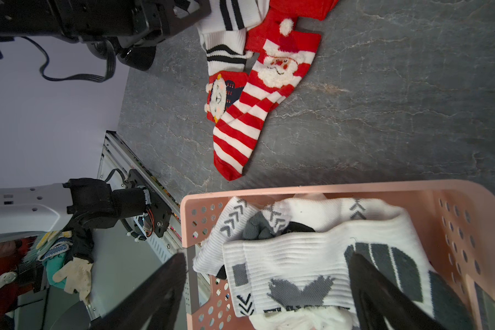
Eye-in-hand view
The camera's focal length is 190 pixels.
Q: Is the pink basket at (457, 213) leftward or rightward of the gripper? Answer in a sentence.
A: To center on the pink basket at (457, 213), the arm must translate right.
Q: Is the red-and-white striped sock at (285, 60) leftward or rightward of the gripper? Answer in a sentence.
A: To center on the red-and-white striped sock at (285, 60), the arm must translate right.
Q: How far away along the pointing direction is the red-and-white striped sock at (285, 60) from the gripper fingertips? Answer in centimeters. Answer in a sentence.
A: Depth-wise, along the approach, the red-and-white striped sock at (285, 60) lies in front of the fingers by 22.2 centimeters.
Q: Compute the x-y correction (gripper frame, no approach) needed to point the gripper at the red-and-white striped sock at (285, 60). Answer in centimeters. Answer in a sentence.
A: Aligning the claw with the red-and-white striped sock at (285, 60) in the gripper's frame takes 2.5 centimeters to the right and 8.9 centimeters up.
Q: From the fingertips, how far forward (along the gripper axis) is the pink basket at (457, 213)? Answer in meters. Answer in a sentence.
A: The forward distance from the fingertips along the tool axis to the pink basket at (457, 213) is 0.042 meters.
